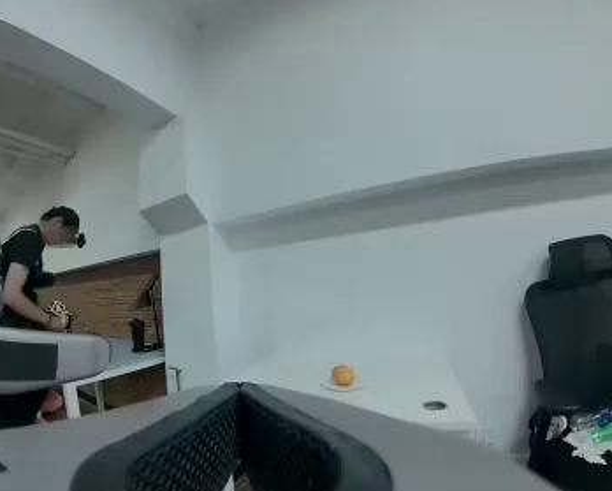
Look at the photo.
- closer to camera: the surface at (391, 99) or the surface at (164, 132)? Tell me briefly.
- The surface at (391, 99) sits closer.
- Distance, the surface at (152, 315) to the surface at (391, 99)? I need it in cm. No need to be exact. Tell me briefly.
- 188 centimeters or so.
- The surface at (90, 266): how much farther than the surface at (225, 108)? I need it in cm. No need to be exact. Tell me briefly.
- About 50 centimeters.
- How far into the scene is the surface at (266, 236), counting from the camera? I need it in cm. No need to be exact. Tell me briefly.
- It's roughly 142 centimeters from the lens.
- Taking 100 centimeters as the threshold, is the surface at (152, 315) beyond it from the camera? Yes or no?
- Yes
- Looking at this photo, what's the depth of the surface at (197, 182)? I need it in cm. No need to be exact. Tell me briefly.
- Maybe 130 centimeters.
